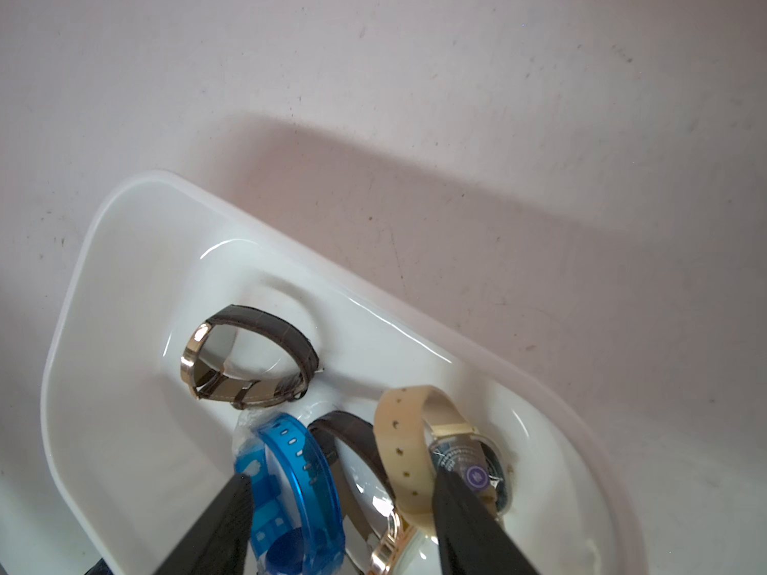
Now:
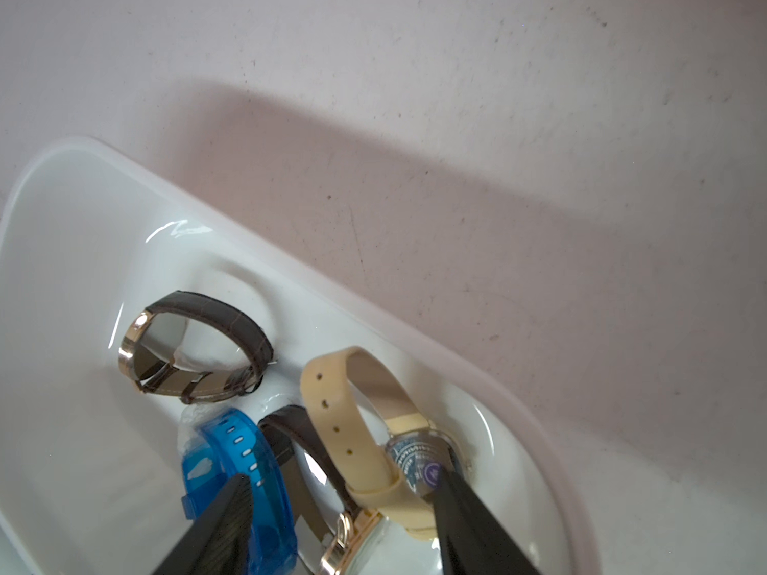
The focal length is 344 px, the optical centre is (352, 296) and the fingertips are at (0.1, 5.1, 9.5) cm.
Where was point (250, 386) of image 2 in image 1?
[298, 392]
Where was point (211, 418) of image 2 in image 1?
[264, 422]
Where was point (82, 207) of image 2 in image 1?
[149, 229]
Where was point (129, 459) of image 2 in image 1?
[184, 460]
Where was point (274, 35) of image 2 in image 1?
[319, 73]
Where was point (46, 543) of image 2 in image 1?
[116, 533]
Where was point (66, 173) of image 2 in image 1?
[144, 201]
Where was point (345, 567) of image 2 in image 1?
[394, 563]
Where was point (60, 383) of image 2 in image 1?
[121, 389]
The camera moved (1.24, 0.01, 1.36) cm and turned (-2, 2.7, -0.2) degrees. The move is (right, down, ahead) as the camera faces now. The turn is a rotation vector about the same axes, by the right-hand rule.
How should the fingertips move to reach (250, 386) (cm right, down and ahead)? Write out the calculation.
Same point in image 1: (298, 392)
Lens distortion: small
Without the rotation = (298, 392) rotated by (2, -2.7, 0.2) degrees = (282, 380)
Parallax in x = 282 - 250 = 32 px
Pixels from centre = 282 - 352 = -70 px
Depth = (focal length * move right - pixels from centre * move ahead) / parallax = (344 * 1.24 - (-70) * 1.36) / 32 = (426.56 - (-95.2)) / 32 = 521.76 / 32 = 16.3 cm
Right of the camera ≈ -4.8 cm
Down from the camera ≈ 4.0 cm
Offset = (right, down, depth) - fingertips = (-4.8, 4.0, 16.3) - (0.1, 5.1, 9.5) = (-4.9, -1.1, 6.8) cm
Would the fingertips close on that exact spot? no
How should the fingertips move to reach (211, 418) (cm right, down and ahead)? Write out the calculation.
Same point in image 1: (264, 422)
Lens distortion: small
Without the rotation = (264, 422) rotated by (2, -2.7, 0.2) degrees = (247, 410)
Parallax in x = 247 - 211 = 36 px
Pixels from centre = 247 - 352 = -105 px
Depth = (focal length * move right - pixels from centre * move ahead) / parallax = (344 * 1.24 - (-105) * 1.36) / 36 = (426.56 - (-142.8)) / 36 = 569.36 / 36 = 15.8 cm
Right of the camera ≈ -6.5 cm
Down from the camera ≈ 5.3 cm
Offset = (right, down, depth) - fingertips = (-6.5, 5.3, 15.8) - (0.1, 5.1, 9.5) = (-6.6, 0.2, 6.3) cm
Would the fingertips close on that exact spot? no
